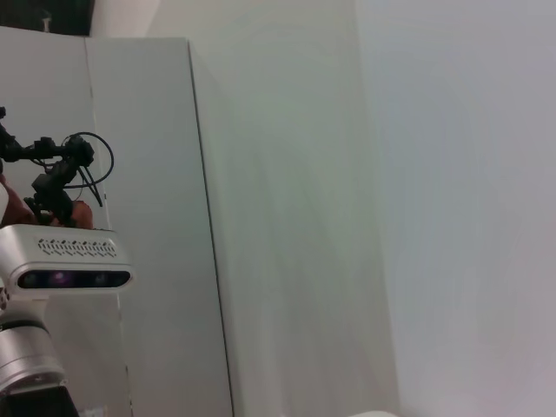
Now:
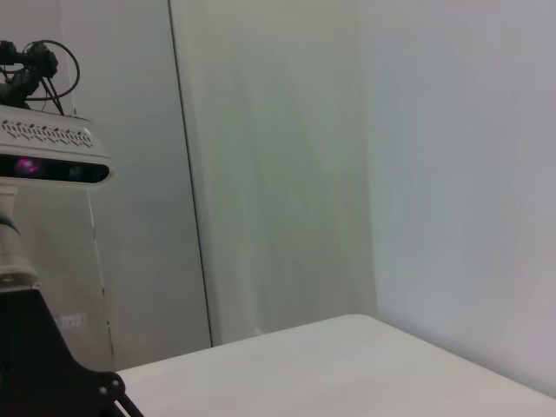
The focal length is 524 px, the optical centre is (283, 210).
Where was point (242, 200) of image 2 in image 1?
[264, 283]
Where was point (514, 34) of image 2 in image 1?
[510, 152]
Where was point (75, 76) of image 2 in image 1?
[109, 163]
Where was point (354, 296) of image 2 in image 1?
[375, 389]
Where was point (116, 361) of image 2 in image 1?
out of view
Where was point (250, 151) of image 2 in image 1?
[271, 236]
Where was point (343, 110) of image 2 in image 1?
[359, 203]
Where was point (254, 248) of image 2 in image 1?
[276, 333]
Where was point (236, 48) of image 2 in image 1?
[259, 139]
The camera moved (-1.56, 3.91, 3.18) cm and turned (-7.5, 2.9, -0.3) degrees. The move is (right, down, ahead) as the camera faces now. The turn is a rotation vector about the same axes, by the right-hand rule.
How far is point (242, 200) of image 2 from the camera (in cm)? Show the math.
Same point in image 1: (264, 283)
Lens distortion: small
Corrected for the turn = (264, 283) rotated by (7.5, -2.9, 0.3) degrees = (237, 214)
Shift in y = 214 - 200 = 14 px
Pixels from centre = 214 - 210 = 4 px
Depth = (focal length * move down - pixels from centre * move ahead) / shift = (524 * 3.91 - 4 * 3.18) / 14 = (2048.84 - 12.72) / 14 = 2036.12 / 14 = 145.4 cm
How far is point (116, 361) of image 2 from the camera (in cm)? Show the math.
Same point in image 1: out of view, so can't triangulate
Estimated depth ~ 177.8 cm
